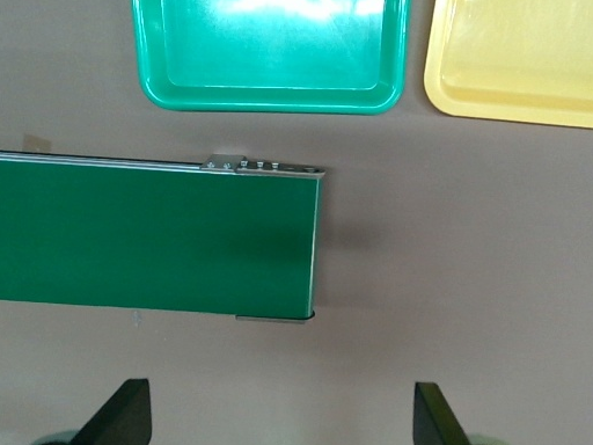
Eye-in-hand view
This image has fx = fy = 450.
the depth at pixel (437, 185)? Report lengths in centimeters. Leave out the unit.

47.6

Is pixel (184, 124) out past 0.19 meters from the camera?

yes

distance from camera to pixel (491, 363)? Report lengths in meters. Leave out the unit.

0.549

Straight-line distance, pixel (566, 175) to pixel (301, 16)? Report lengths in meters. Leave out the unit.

0.321

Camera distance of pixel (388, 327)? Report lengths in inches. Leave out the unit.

21.2

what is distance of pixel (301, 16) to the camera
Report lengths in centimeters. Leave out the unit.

42.9

